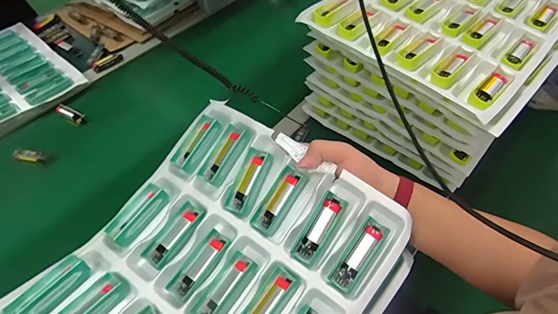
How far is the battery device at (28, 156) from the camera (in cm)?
66.8
